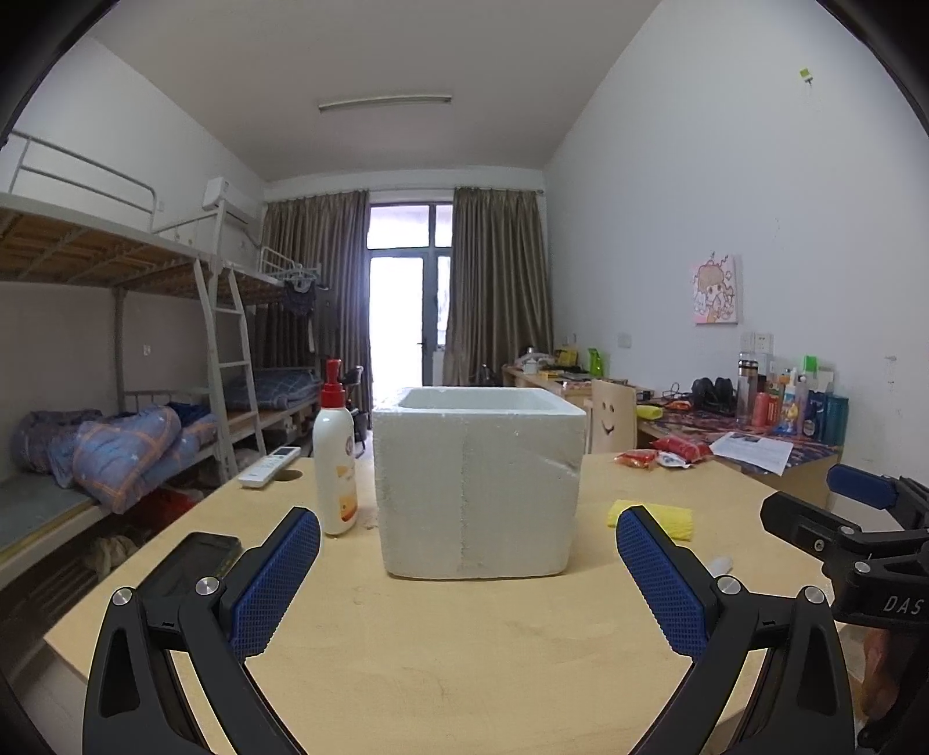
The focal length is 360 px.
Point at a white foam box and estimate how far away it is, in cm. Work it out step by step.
Pixel: (475, 470)
Opposite edges: (375, 483), (578, 483)
Span in pixels = 578 − 375 = 203 px
True span ≈ 17.3 cm
Depth = focal length × true span / span in pixels = 360 × 17.3 / 203 = 30.7 cm
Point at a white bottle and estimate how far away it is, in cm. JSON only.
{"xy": [334, 428], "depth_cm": 36.6}
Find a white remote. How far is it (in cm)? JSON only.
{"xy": [266, 467], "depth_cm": 53.7}
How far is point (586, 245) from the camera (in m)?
2.701
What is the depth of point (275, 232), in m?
3.416
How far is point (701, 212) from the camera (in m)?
1.242
